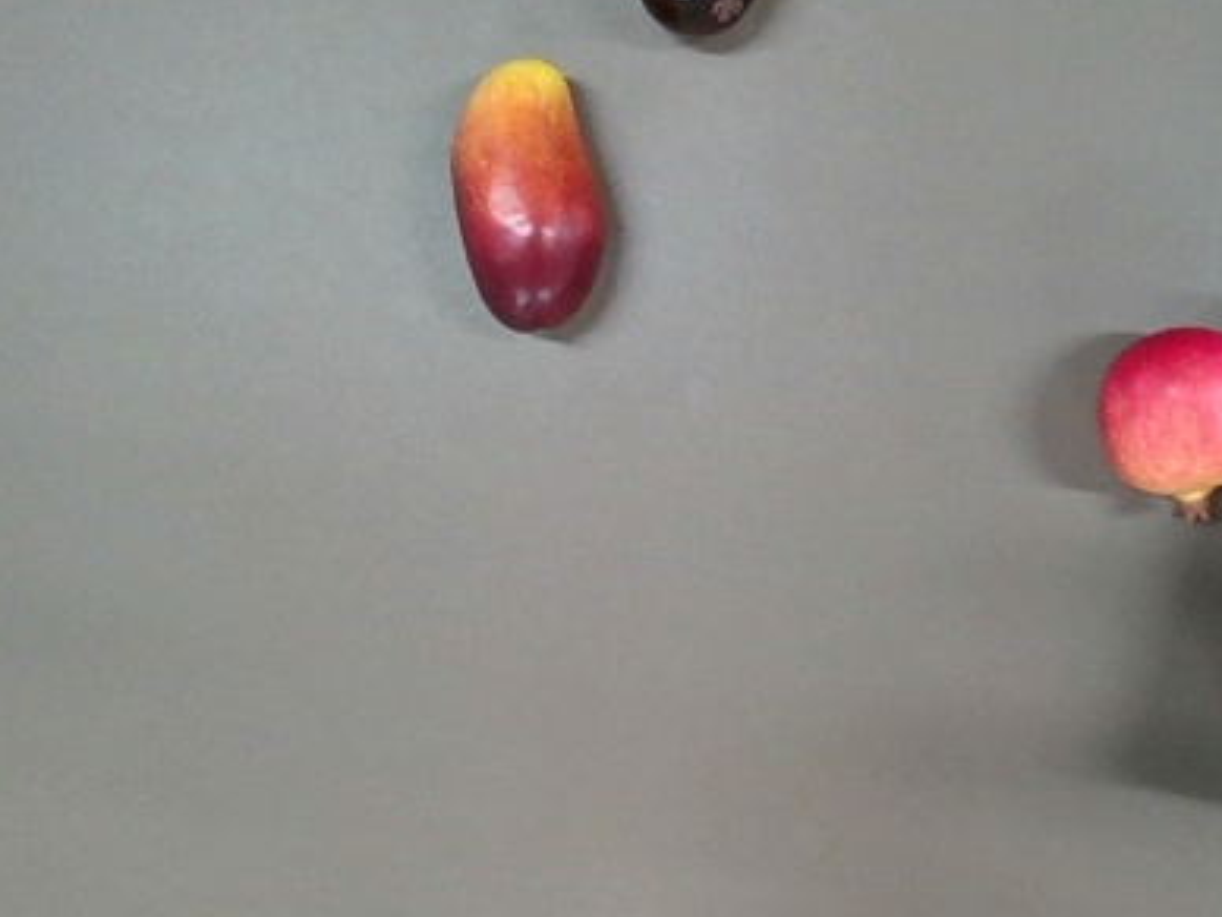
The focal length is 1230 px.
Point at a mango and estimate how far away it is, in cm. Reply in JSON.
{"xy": [524, 178], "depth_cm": 54.3}
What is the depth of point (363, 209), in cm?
60.4
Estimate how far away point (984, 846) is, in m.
0.649
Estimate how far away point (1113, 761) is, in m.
0.636
